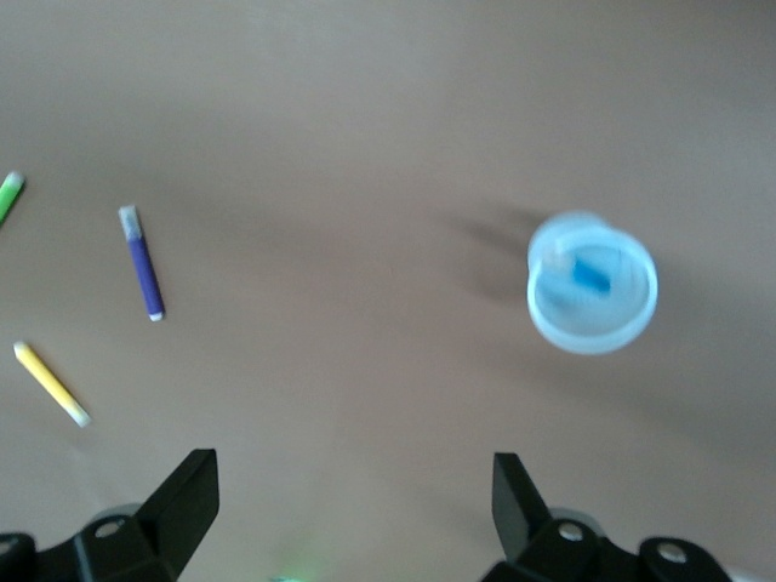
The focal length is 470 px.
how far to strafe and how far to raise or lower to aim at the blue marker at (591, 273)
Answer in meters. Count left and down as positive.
-0.194, -0.047
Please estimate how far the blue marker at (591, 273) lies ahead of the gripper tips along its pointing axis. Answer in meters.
0.264
